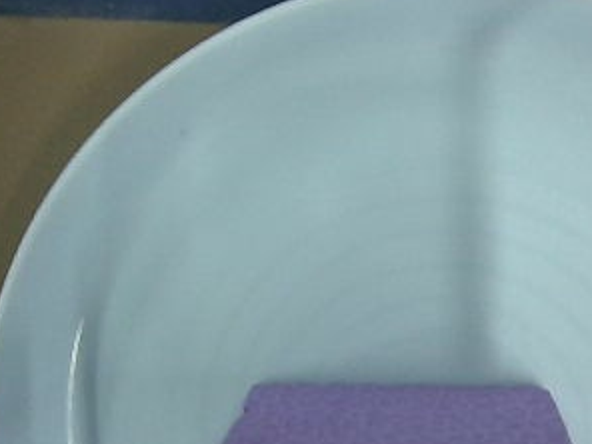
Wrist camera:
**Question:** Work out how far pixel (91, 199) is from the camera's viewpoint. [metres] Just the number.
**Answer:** 0.19

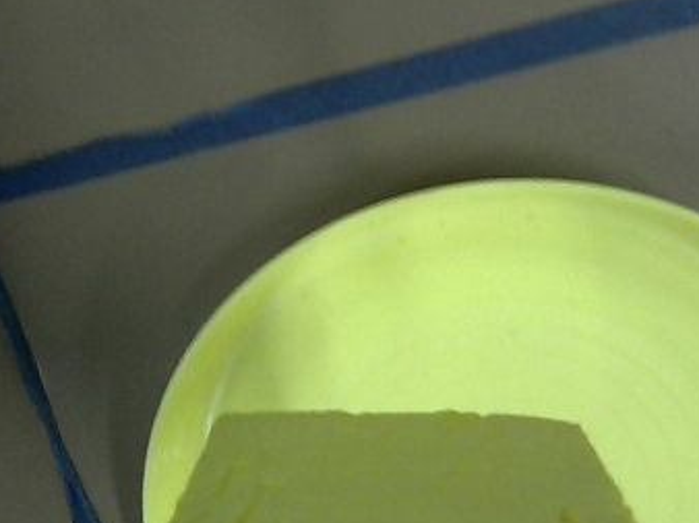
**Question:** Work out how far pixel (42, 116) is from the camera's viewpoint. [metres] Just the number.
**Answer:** 0.24

